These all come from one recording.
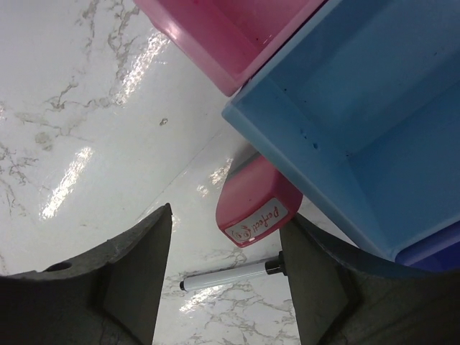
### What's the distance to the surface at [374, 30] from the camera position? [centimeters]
12.3 centimetres

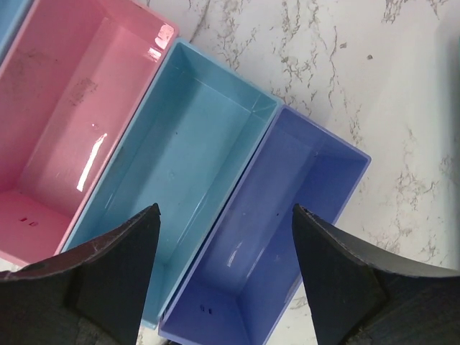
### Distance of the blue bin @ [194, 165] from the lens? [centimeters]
24.3 centimetres

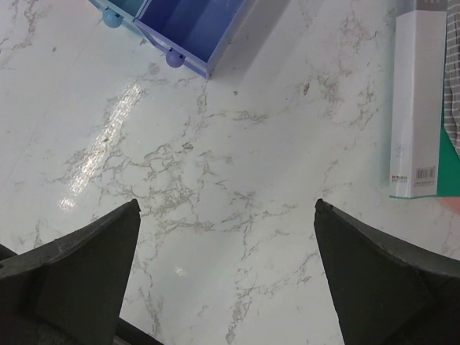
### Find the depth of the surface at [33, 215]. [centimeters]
37.1 centimetres

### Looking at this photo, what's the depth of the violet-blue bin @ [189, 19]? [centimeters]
33.5 centimetres

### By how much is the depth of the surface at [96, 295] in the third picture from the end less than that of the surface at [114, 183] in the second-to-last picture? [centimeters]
14.3 centimetres

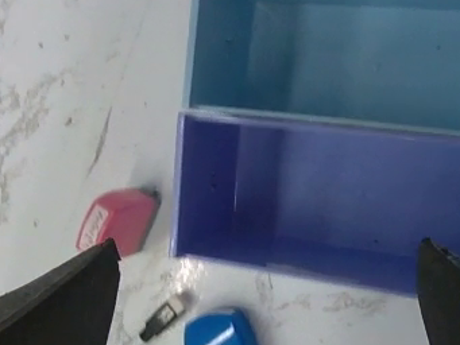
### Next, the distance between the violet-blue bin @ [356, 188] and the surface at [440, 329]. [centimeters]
18.5 centimetres

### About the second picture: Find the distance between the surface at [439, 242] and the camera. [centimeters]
28.8 centimetres

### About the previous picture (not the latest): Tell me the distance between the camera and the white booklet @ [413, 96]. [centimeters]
30.8 centimetres

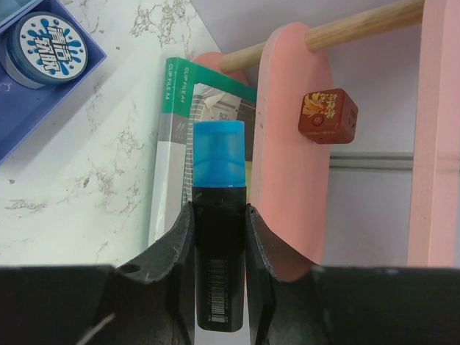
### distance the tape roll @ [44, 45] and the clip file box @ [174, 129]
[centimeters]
18.9 centimetres

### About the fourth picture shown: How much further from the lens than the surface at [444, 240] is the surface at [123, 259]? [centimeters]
8.1 centimetres

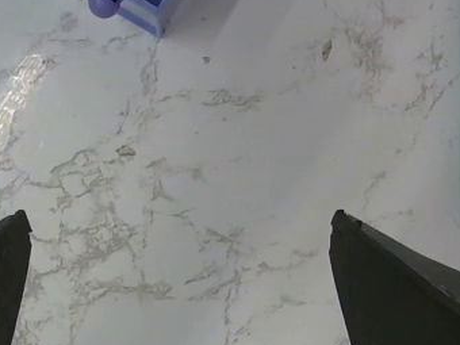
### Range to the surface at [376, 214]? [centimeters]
36.7 centimetres

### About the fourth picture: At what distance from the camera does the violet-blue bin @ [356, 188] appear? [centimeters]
30.5 centimetres

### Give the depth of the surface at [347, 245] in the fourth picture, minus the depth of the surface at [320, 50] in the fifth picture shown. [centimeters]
-9.0 centimetres

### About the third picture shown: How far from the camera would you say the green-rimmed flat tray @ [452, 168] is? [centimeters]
32.4 centimetres

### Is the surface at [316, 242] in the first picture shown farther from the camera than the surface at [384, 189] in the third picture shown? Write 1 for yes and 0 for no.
0

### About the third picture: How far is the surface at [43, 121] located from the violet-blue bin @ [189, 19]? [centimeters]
20.6 centimetres

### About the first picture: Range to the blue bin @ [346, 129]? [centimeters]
14.4 centimetres

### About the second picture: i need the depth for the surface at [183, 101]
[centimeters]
23.6 centimetres

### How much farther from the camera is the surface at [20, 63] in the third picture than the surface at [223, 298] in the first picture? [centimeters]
12.5 centimetres

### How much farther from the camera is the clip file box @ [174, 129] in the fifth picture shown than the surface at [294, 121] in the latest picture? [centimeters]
6.4 centimetres

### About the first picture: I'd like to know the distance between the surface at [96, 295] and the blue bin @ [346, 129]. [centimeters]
13.1 centimetres

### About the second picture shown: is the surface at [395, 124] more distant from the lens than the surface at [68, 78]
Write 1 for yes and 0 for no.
1

